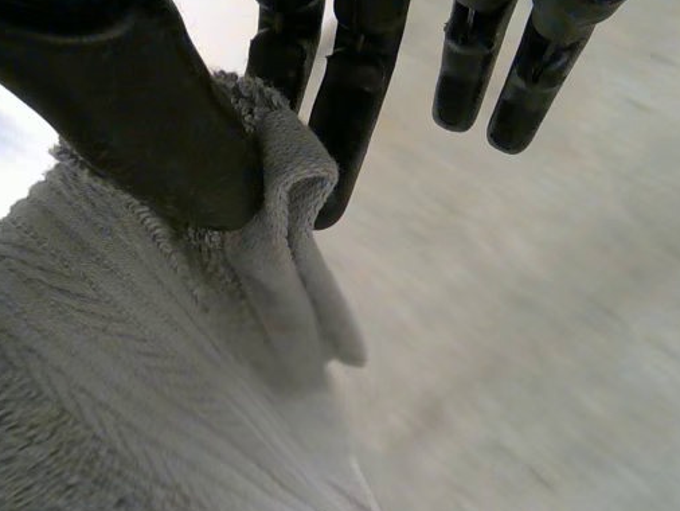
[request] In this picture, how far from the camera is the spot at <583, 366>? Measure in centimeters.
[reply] It's roughly 54.3 cm from the lens.
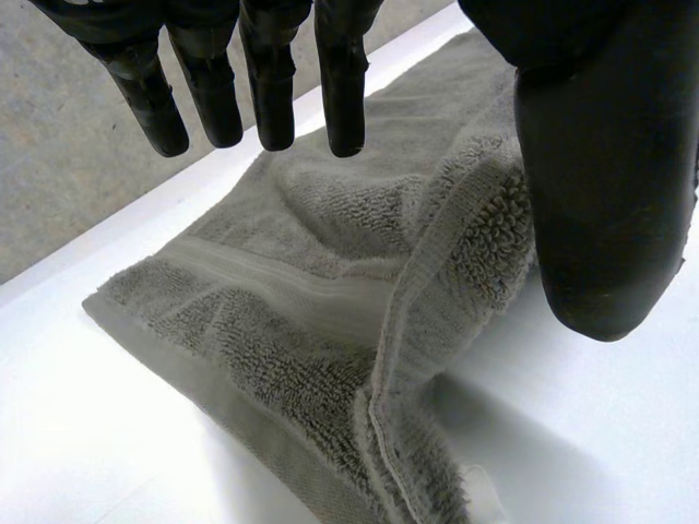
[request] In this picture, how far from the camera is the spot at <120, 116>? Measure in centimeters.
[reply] It's roughly 61.3 cm from the lens.
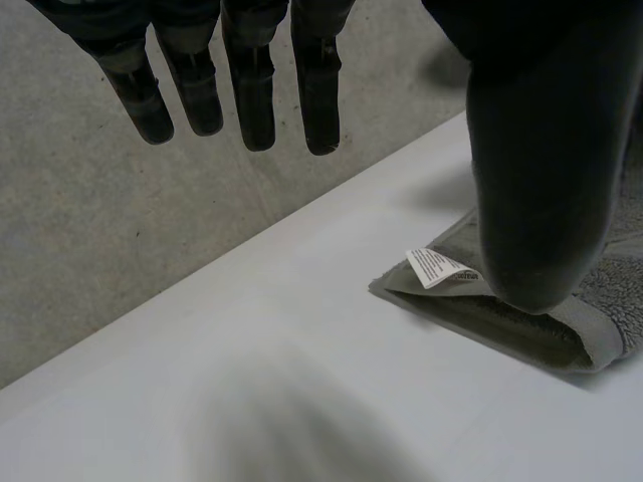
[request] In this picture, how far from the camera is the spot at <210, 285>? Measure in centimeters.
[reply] It's roughly 58.7 cm from the lens.
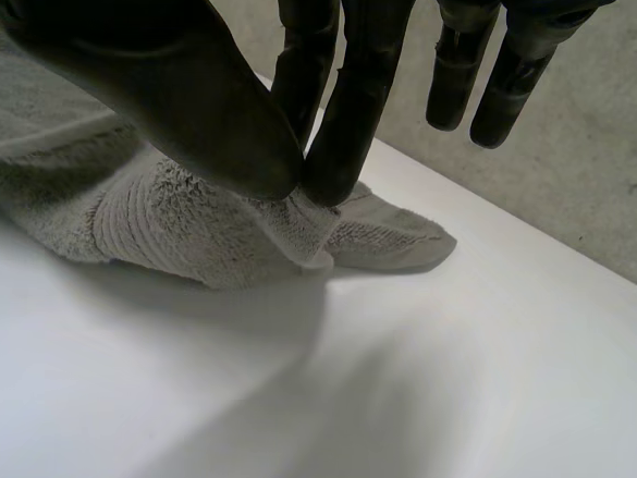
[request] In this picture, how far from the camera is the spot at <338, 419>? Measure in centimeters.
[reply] It's roughly 29.1 cm from the lens.
